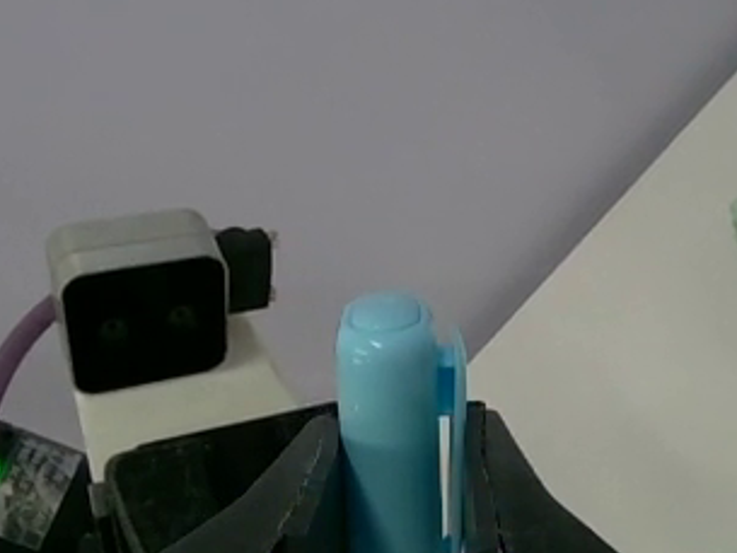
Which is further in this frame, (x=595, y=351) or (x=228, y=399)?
(x=595, y=351)

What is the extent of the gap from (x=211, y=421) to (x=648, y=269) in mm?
434

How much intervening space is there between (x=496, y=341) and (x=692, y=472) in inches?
9.47

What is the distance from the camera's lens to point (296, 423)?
240mm

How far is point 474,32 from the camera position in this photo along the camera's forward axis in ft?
2.159

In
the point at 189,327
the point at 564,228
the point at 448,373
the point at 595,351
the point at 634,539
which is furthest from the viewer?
the point at 564,228

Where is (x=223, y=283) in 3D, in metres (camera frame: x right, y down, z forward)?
(-0.038, 0.002, 0.254)

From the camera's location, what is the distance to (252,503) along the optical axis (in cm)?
10.5

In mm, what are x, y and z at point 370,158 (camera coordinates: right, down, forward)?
(2, -83, 678)

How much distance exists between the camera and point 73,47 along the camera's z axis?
61.5 cm

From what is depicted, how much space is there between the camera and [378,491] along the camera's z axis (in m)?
0.134

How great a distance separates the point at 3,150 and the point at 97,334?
0.423 m

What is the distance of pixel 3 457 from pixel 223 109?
0.388 m

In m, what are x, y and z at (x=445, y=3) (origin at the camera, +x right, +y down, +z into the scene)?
(0.053, -0.184, 0.648)

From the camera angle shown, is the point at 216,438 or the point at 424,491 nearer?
the point at 424,491

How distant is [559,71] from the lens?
679mm

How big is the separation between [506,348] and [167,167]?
268 mm

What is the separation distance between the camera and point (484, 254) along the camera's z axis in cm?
72.1

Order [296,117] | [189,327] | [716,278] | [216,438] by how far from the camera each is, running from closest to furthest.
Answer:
[216,438] → [189,327] → [716,278] → [296,117]

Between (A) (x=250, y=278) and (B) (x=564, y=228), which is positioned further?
(B) (x=564, y=228)

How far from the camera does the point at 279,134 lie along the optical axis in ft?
2.161

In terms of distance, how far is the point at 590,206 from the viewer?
2.368 ft

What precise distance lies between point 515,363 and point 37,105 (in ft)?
1.178
